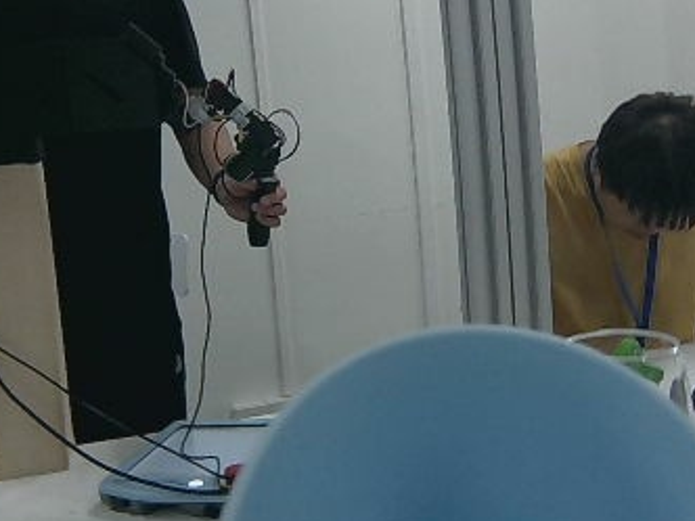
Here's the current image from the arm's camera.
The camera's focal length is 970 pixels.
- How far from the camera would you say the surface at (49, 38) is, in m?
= 1.37
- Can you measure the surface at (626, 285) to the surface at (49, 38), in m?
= 0.91
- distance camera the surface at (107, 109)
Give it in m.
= 1.22
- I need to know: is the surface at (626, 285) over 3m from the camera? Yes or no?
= no
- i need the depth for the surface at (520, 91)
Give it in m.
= 0.68
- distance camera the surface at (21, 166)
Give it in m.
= 1.21
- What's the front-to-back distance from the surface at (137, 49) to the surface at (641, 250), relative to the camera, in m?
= 0.24
